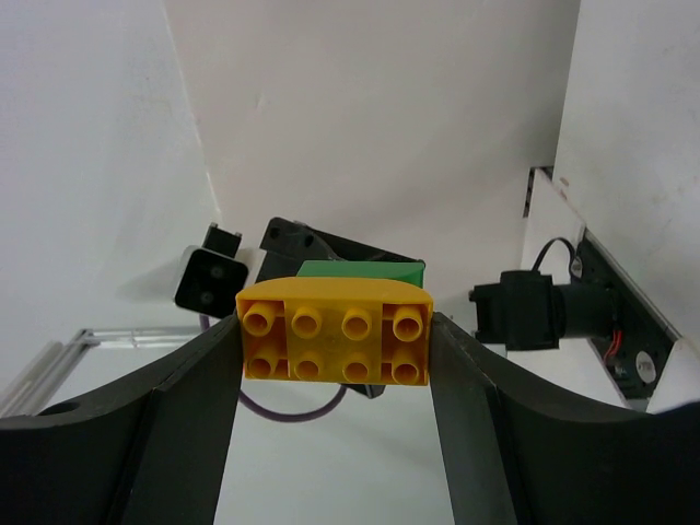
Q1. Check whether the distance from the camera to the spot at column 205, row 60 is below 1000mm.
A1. yep

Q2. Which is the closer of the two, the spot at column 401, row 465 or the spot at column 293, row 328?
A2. the spot at column 293, row 328

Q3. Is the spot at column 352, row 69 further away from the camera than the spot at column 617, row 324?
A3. yep

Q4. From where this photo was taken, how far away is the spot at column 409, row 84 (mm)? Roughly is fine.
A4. 650mm

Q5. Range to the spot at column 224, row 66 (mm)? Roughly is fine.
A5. 625mm

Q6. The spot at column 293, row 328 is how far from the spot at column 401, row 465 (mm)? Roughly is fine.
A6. 1112mm

